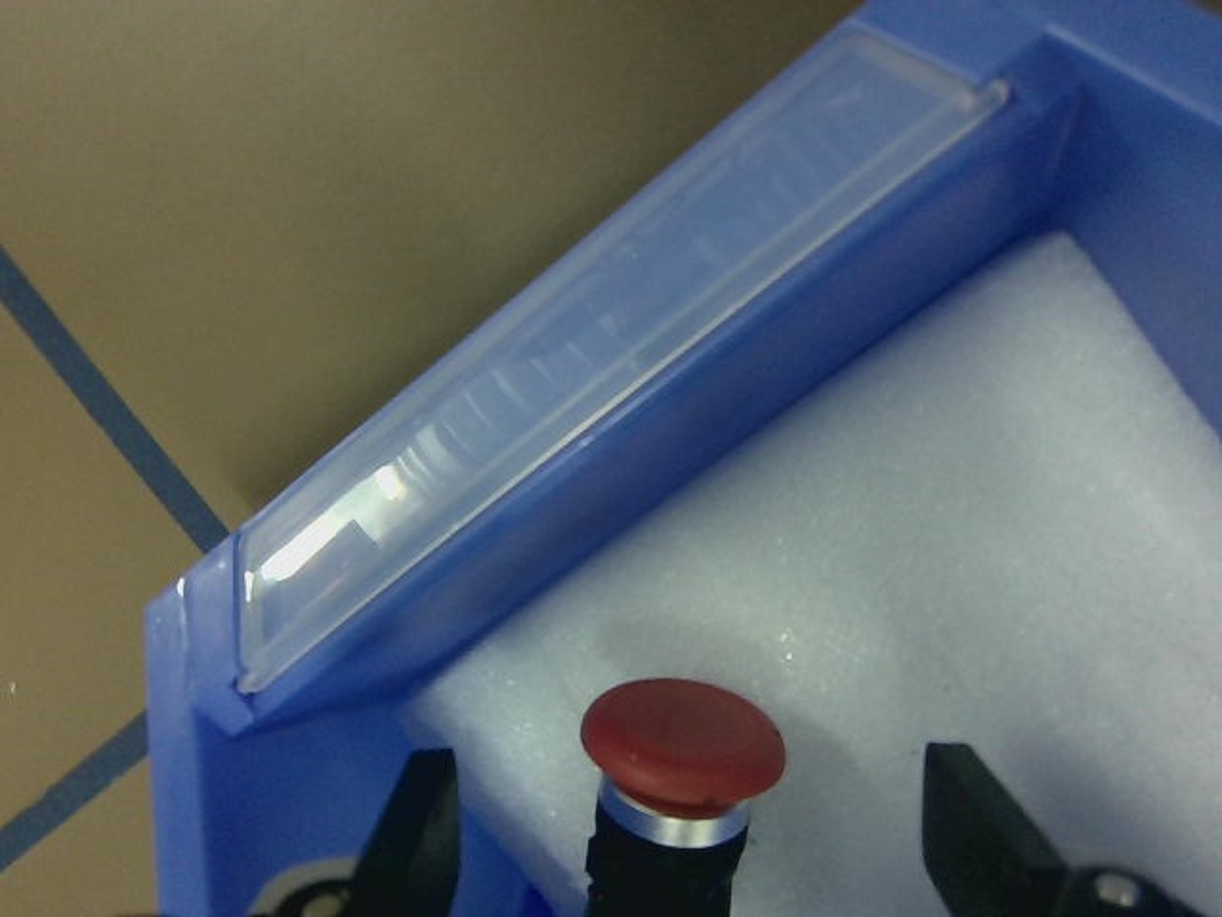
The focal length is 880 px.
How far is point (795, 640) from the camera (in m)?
0.188
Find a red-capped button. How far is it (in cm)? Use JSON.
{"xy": [680, 746], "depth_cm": 16.3}
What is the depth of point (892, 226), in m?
0.137
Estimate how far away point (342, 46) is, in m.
0.203
